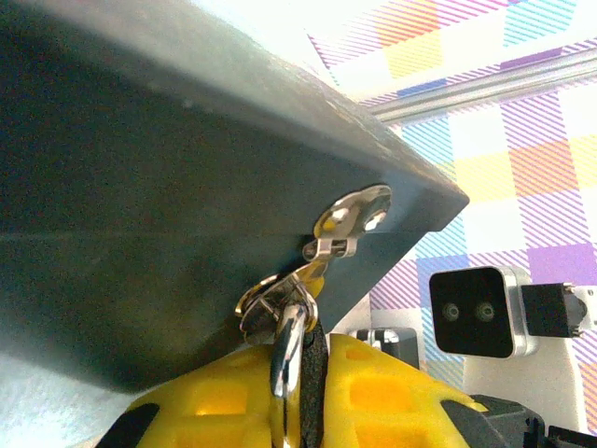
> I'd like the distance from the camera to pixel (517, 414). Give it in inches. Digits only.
5.0
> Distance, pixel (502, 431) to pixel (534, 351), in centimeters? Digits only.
5.8
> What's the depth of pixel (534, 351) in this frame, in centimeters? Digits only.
16.2
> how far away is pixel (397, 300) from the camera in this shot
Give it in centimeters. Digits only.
65.9
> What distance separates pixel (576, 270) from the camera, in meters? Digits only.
0.557
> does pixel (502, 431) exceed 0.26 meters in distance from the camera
No
